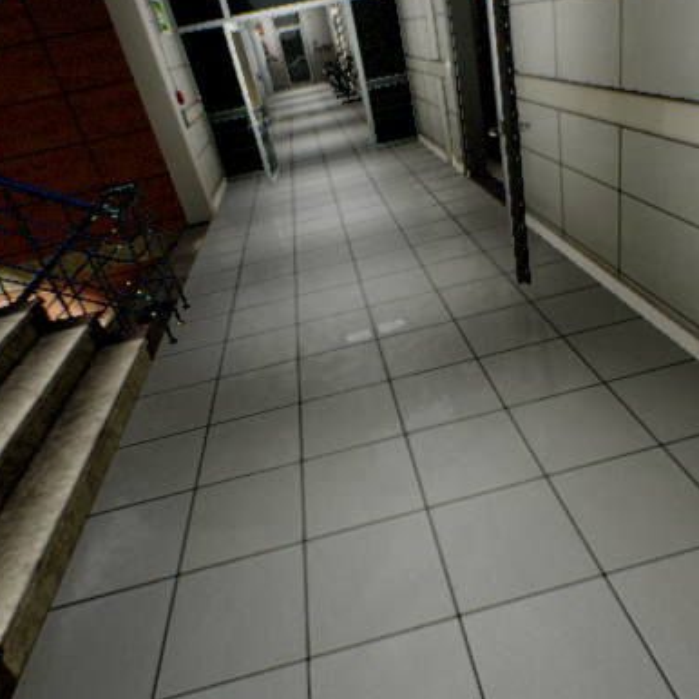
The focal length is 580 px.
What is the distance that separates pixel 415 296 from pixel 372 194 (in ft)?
9.76

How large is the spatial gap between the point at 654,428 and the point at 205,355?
9.12ft

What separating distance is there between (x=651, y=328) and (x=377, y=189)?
4399mm

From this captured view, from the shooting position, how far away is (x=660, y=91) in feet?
8.28

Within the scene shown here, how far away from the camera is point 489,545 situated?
6.76 feet

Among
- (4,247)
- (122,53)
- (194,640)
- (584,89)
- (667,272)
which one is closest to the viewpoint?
(194,640)

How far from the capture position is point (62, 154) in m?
6.75

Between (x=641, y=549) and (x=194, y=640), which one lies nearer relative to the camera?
(x=641, y=549)

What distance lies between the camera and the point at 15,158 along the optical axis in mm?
6732

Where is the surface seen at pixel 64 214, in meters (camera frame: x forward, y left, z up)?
(7.04, 3.22, 1.55)

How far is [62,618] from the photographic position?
229cm

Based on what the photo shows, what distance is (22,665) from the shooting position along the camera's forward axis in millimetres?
2139

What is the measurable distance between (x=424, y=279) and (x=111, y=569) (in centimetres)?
274

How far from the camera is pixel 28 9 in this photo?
6106 mm

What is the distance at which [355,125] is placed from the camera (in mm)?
11397

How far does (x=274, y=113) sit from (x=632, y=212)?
14833 mm

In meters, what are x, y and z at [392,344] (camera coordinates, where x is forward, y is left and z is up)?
(3.52, -0.28, 0.03)

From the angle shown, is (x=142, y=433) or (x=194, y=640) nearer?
(x=194, y=640)

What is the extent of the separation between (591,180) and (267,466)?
254cm

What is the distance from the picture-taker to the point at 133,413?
138 inches

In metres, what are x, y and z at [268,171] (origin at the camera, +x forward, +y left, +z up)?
(7.97, 1.04, 2.40)

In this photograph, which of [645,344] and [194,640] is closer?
[194,640]

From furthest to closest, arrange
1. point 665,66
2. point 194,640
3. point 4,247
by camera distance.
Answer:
1. point 4,247
2. point 665,66
3. point 194,640
